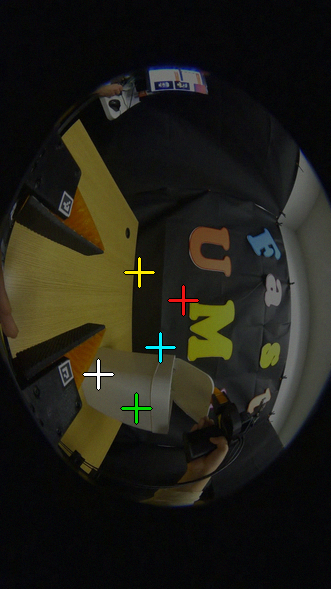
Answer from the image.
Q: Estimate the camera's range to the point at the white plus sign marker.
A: roughly 0.274 m
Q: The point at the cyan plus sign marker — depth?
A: roughly 0.710 m
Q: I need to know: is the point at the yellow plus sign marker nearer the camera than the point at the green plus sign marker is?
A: no
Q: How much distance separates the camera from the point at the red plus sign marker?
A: roughly 0.736 m
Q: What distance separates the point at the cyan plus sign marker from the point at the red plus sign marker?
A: roughly 0.275 m
